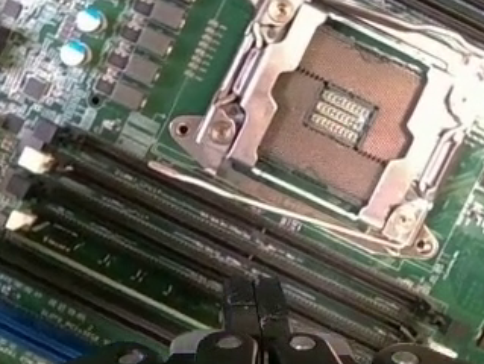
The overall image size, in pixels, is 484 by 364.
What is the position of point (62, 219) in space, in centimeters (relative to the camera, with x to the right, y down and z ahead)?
(-6.1, 1.3, 20.4)

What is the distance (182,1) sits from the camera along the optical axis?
0.200m

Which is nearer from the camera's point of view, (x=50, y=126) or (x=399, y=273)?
(x=50, y=126)

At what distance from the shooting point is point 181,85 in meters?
0.207

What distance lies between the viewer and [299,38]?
0.197 m

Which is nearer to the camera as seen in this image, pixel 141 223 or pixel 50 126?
pixel 50 126

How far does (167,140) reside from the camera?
0.209m

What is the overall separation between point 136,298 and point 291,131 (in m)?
0.079

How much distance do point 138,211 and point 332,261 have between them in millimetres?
69

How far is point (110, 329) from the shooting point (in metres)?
0.216

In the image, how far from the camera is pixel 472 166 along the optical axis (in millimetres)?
212

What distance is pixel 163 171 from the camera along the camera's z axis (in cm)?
19.5

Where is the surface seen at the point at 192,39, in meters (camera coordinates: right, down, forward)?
(-0.018, -0.050, 0.205)

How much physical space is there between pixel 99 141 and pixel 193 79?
0.128 feet

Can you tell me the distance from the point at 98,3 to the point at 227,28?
47 millimetres

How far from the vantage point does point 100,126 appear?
0.681 feet
